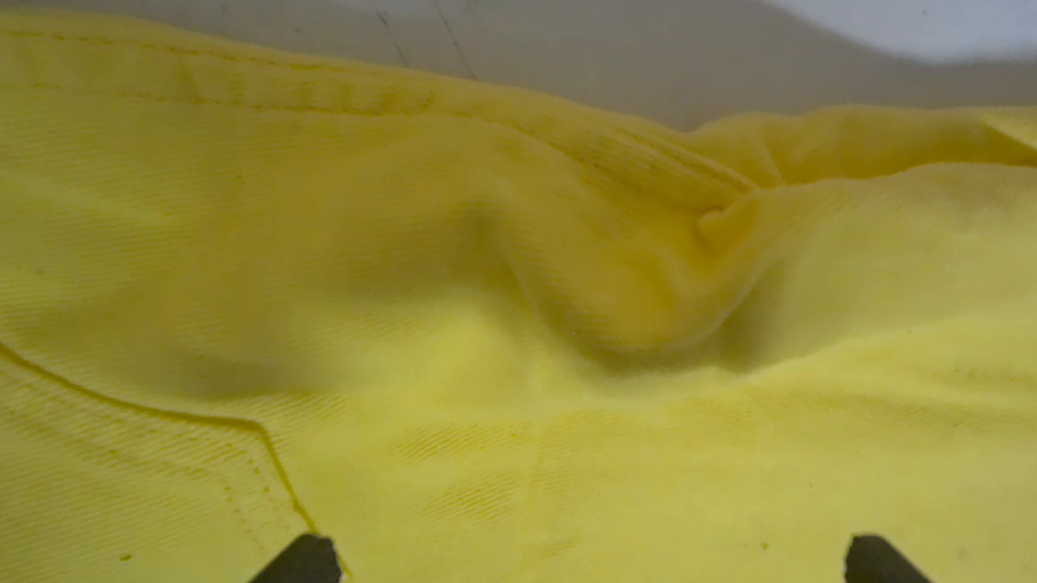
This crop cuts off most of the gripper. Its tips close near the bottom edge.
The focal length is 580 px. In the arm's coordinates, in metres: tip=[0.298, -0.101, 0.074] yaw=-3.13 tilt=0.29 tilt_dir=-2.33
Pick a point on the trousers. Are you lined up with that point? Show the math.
Trousers: pixel (575, 306)
Where the gripper would land: (552, 399)
Gap right in the picture ≈ 0.001 m
Gap up in the picture ≈ 0.033 m
Picture right, in the arm's axes = (cos(yaw), sin(yaw)) = (cos(-3.13), sin(-3.13)) = (-1.000, -0.012)
Picture up, in the arm's axes = (-sin(yaw), cos(yaw)) = (0.012, -1.000)
Move = gap right · picture right + gap up · picture up = 0.001 · (-1.000, -0.012) + 0.033 · (0.012, -1.000) = (-0.001, -0.033) m
Target = tip + move = (0.298, -0.101) + (-0.001, -0.033) = (0.297, -0.134) m
Distance to move = √((-0.001)² + (-0.033)²) = 0.033 m
Lined up (within 0.02 m)? 0.033 ≥ 0.02, so no
